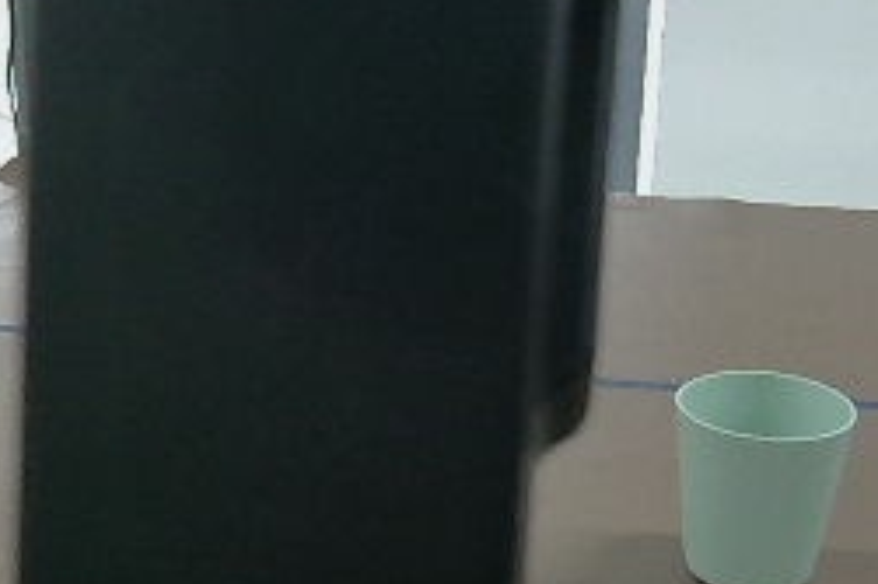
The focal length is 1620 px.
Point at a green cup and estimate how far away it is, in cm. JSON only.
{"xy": [764, 438], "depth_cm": 69.0}
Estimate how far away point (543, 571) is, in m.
0.749
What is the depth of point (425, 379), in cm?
9.5
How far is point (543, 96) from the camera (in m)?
0.093
